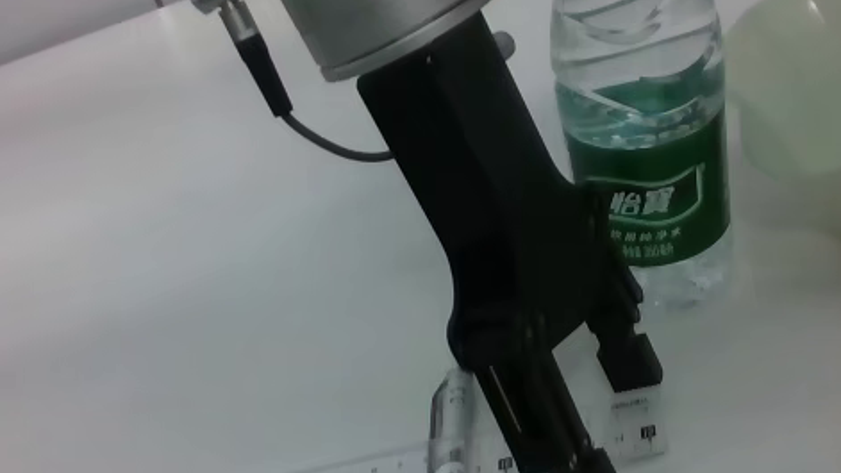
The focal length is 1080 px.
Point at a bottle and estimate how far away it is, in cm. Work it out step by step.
Location: (636, 33)
Endpoints: (559, 111), (724, 104)
Size in pixels = sqrt((724 - 559)^2 + (111 - 104)^2) = 165 px
Real size: about 5.7 cm
Distance = focal length * real size / size in pixels = 1080 * 5.7 / 165 = 37.3 cm
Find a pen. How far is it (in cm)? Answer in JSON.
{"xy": [450, 425], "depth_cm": 39.6}
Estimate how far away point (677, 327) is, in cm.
42.4
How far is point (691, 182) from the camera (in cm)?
38.6
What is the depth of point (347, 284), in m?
0.491
